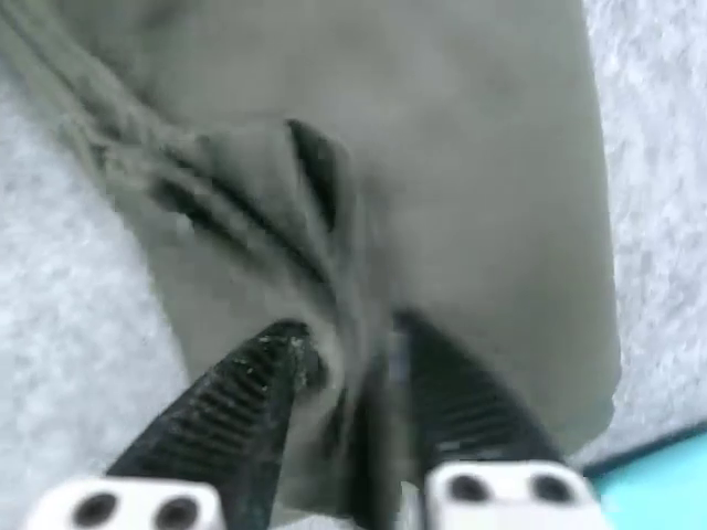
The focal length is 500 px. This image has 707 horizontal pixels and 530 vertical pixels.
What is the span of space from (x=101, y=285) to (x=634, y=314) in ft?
0.61

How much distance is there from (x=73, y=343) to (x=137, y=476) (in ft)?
0.33

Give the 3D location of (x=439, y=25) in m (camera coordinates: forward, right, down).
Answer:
(0.140, 0.026, -0.065)

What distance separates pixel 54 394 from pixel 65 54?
0.11 m

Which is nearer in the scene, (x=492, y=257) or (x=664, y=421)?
(x=492, y=257)

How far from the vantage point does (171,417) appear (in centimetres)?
9.3

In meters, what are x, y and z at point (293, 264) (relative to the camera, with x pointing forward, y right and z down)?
(0.148, -0.016, 0.002)

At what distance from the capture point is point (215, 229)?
146 mm

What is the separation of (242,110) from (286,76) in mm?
16

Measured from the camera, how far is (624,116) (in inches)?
6.40

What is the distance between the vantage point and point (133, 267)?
156 millimetres

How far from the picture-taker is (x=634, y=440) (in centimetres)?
20.9

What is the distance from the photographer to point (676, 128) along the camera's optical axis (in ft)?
0.55

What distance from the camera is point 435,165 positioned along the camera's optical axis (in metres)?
0.15

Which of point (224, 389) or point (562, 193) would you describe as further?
point (562, 193)

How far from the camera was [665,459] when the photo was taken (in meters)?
0.19

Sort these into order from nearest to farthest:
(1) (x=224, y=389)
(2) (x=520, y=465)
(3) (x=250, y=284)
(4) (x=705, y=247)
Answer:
(2) (x=520, y=465)
(1) (x=224, y=389)
(3) (x=250, y=284)
(4) (x=705, y=247)

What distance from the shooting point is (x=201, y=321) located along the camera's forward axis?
0.16m

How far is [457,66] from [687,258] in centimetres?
11.5

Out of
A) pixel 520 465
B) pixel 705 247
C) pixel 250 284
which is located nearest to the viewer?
pixel 520 465

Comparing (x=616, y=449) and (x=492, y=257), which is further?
(x=616, y=449)

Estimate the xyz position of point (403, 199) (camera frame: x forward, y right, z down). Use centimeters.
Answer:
(15.4, 1.7, -1.8)

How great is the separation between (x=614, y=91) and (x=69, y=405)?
205mm
